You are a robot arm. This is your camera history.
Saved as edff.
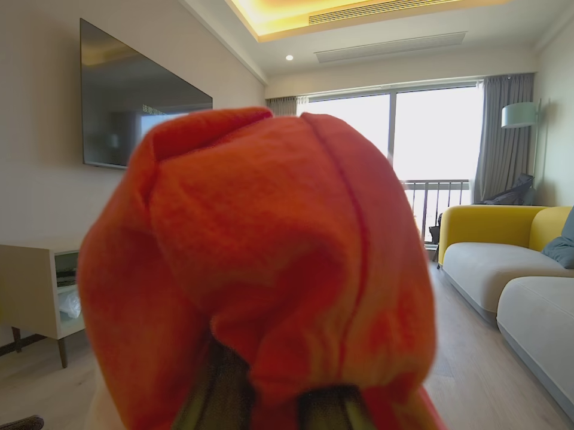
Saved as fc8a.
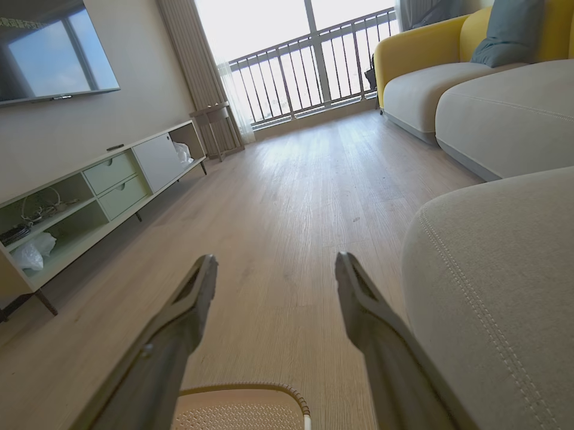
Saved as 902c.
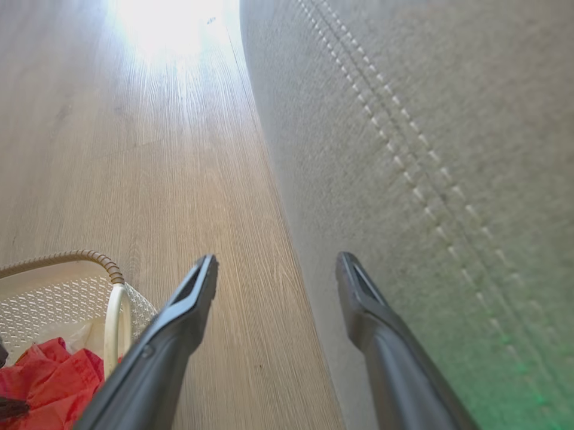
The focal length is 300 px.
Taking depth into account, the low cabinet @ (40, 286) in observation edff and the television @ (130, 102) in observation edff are 1.15 m apart.
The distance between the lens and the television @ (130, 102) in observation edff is 1.74 m.
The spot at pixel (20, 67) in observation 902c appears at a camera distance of 0.92 m.
